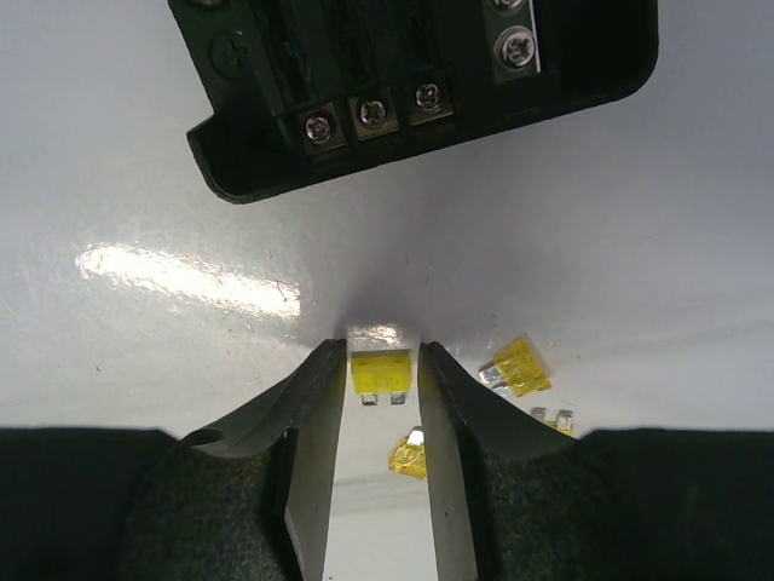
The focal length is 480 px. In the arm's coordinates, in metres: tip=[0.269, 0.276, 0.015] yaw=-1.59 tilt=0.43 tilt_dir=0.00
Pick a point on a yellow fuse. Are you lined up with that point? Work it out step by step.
Yellow fuse: at (380, 372)
Where the gripper would land: (372, 351)
Gap right in the picture ≈ 0.002 m
Gap up in the picture ≈ -0.004 m
Picture right, in the arm's axes = (cos(yaw), sin(yaw)) = (cos(-1.59), sin(-1.59)) = (-0.019, -1.000)
Picture up, in the arm's axes = (-sin(yaw), cos(yaw)) = (1.000, -0.019)
Move = gap right × picture right + gap up × picture up = 0.002 × (-0.019, -1.000) + (-0.004) × (1.000, -0.019) = (-0.004, -0.002) m
Target = tip + move = (0.269, 0.276) + (-0.004, -0.002) = (0.265, 0.274) m
Distance to move = √((-0.004)² + (-0.002)²) = 0.004 m
Lined up (within 0.02 m)? 0.004 < 0.02, so yes
